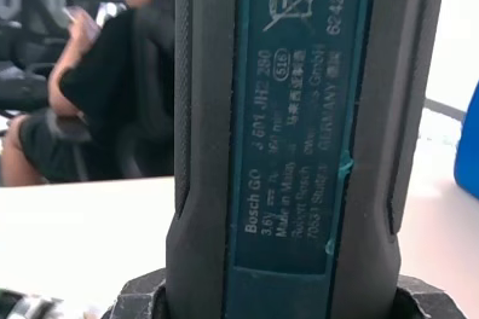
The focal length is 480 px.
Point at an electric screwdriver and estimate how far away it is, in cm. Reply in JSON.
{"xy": [312, 33], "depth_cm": 5.6}
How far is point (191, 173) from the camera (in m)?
0.064
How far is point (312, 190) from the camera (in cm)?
6.0
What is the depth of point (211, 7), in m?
0.058
